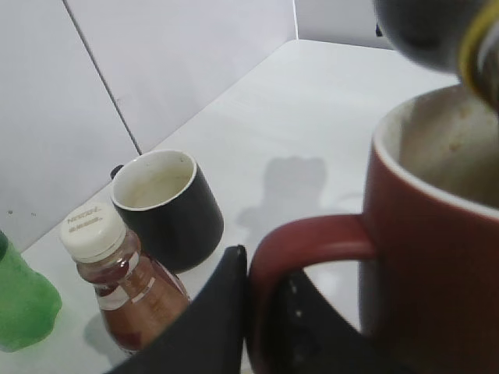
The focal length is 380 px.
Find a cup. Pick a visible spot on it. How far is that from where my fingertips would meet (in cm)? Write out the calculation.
Where the fingertips would meet: at (258, 287), depth ≈ 12.0 cm
Cup: at (164, 218), depth ≈ 29.7 cm
Forward = object depth - fingertip depth = 29.7 - 12.0 = 17.7 cm
Right of the fingertips ≈ -6.9 cm
Down from the fingertips ≈ -0.1 cm
Total distance = √(forward² + right² + down²) = √(17.7² + (-6.9)² + (-0.1)²) = 19.0 cm
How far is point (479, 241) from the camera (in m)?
0.06
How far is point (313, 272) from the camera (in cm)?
32.8
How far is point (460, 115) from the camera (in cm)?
10.9
